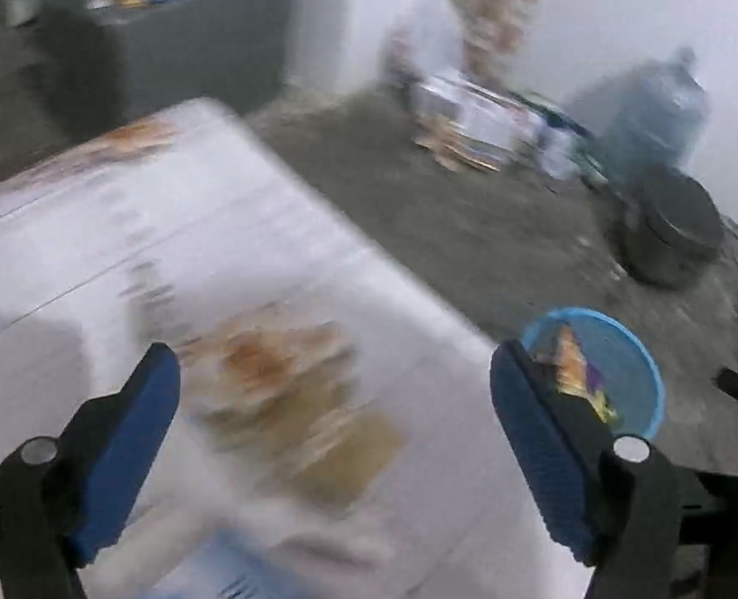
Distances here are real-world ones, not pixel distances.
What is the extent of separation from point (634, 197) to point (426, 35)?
767 mm

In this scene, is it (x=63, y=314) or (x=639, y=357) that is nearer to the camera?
(x=63, y=314)

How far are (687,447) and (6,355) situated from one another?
1.113 meters

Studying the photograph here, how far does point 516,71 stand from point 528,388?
171.9 centimetres

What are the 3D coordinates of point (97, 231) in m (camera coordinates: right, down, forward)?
(-0.213, -0.048, 0.358)

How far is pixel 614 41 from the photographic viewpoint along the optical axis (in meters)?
1.281

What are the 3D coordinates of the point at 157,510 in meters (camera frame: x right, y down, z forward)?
(-0.116, 0.124, 0.254)

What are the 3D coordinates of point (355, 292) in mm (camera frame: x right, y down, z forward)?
(-10, -5, 380)

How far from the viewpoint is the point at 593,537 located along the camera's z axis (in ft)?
0.219

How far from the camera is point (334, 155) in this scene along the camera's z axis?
123.8 centimetres

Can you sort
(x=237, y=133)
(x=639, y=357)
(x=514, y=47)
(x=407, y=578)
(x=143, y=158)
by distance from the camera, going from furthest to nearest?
(x=514, y=47) > (x=639, y=357) > (x=237, y=133) > (x=143, y=158) > (x=407, y=578)

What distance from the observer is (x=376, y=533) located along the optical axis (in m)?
0.273

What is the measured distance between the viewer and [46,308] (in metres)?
0.311

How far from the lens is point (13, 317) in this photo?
29.9 centimetres

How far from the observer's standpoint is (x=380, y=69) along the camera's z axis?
4.849 ft

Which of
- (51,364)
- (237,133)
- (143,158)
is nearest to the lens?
(51,364)

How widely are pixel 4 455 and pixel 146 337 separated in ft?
0.423

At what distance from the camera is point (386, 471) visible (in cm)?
29.9

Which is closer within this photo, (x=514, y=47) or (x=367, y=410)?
(x=367, y=410)

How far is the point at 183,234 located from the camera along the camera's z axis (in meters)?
0.378

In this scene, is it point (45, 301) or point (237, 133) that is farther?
point (237, 133)

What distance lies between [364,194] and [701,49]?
1.101 metres

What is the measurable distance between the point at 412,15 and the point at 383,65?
0.616 feet
